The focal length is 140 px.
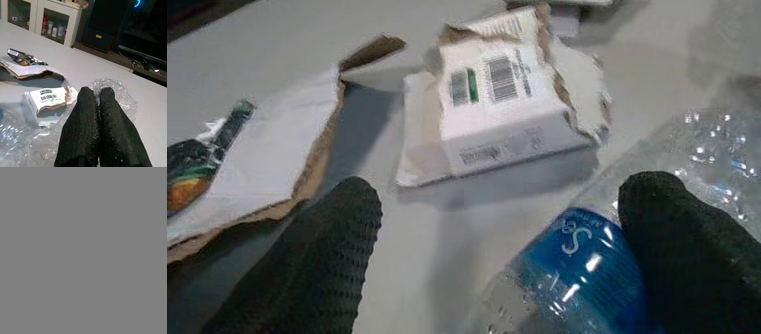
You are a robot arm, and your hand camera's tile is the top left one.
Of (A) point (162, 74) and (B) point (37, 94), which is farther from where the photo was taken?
(A) point (162, 74)

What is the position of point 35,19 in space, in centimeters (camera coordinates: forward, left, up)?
(119.5, 41.2, 54.6)

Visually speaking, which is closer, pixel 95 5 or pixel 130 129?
pixel 130 129

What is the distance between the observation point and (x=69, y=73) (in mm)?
454

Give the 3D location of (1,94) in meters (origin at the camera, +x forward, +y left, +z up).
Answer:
(0.293, 0.171, -0.022)

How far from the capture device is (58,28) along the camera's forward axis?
4.080 ft

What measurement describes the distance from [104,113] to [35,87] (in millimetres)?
303

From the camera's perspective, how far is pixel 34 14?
1.180 metres

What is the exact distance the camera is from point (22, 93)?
31.3 centimetres

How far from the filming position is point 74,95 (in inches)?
11.95

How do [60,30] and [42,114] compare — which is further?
[60,30]

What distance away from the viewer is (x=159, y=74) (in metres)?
1.057

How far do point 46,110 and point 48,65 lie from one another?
19.7cm

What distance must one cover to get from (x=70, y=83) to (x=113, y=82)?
0.951 feet

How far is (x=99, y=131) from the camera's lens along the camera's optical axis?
0.062 meters

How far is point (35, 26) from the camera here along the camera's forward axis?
1218 mm

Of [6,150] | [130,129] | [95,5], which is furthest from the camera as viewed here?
[95,5]

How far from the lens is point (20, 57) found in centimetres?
41.7

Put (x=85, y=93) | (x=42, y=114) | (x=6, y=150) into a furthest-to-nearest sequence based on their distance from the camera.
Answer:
1. (x=42, y=114)
2. (x=6, y=150)
3. (x=85, y=93)

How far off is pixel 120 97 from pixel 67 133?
68 millimetres

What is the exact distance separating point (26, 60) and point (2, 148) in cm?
28.1

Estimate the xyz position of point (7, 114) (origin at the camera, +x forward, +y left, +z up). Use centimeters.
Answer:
(21.1, 11.4, -4.6)

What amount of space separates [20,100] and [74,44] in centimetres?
96.6
